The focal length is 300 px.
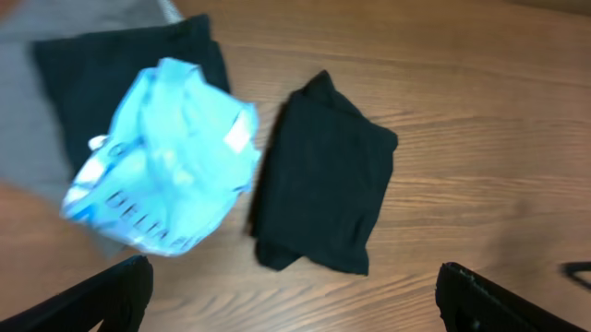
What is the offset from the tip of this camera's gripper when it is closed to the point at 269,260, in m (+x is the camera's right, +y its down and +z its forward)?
(-0.038, 0.096, 0.320)

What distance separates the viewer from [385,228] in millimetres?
499

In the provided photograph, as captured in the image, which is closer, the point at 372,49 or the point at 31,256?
the point at 31,256

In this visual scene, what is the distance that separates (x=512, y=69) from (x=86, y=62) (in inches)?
29.06

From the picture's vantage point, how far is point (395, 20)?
0.555m

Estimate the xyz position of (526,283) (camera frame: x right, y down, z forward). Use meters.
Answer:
(0.435, 0.221, 0.562)

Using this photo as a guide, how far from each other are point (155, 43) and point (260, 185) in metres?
0.233

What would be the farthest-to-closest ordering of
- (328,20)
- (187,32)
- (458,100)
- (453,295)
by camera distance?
(458,100) → (328,20) → (187,32) → (453,295)

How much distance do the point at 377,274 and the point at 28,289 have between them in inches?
18.76

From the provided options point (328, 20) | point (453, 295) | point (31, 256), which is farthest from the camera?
point (328, 20)

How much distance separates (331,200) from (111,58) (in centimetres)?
31.3

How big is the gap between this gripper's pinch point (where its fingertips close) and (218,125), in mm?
258

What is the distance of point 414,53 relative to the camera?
557mm

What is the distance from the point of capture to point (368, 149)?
45.8 centimetres

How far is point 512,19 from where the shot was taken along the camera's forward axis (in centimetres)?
63.4

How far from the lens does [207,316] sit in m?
0.413

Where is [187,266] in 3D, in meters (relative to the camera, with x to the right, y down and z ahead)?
(-0.151, 0.139, 0.414)

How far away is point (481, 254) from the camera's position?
0.543m

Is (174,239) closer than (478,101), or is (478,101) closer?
(174,239)

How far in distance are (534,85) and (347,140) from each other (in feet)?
1.574

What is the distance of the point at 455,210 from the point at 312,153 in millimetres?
301

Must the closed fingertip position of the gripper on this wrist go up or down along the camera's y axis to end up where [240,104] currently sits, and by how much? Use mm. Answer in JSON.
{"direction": "up", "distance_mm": 107}

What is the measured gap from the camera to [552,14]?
66.7cm

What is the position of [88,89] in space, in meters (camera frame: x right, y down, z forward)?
(-0.201, -0.074, 0.285)

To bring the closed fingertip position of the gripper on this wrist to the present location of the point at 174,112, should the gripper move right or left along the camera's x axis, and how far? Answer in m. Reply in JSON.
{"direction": "left", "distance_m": 0.122}

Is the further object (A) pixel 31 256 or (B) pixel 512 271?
(B) pixel 512 271

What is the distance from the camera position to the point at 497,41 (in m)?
0.615
